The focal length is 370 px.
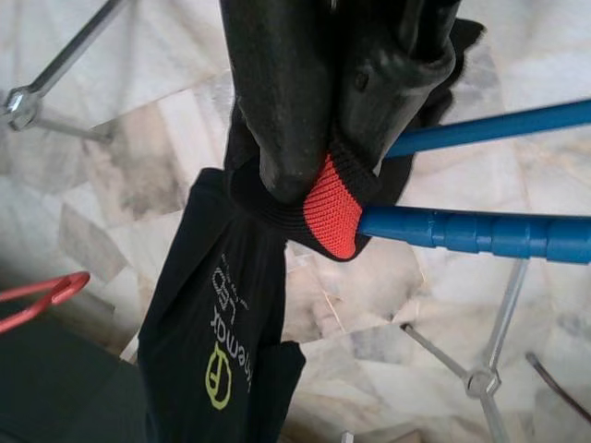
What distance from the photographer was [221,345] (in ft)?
1.45

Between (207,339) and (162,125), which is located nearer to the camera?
(207,339)

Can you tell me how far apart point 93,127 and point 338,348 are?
1.05 m

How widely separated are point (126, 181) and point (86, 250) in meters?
0.41

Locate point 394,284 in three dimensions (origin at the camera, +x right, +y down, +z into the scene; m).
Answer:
(0.288, 0.173, 1.094)

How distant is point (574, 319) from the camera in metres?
1.02

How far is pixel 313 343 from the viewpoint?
1.34 m

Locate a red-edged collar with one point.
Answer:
(332, 208)

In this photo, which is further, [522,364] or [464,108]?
[522,364]

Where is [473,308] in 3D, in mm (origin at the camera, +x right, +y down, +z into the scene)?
(511, 240, 1075)

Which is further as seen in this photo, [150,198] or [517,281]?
[150,198]

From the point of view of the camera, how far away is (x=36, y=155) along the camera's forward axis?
3.734 ft

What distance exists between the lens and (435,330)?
1.16m

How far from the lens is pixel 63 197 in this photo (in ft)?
3.99

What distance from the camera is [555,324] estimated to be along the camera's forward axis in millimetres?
1039

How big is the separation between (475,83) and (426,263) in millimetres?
478

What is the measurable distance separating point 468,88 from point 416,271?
19.84 inches

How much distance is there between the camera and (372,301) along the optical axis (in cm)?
115.2
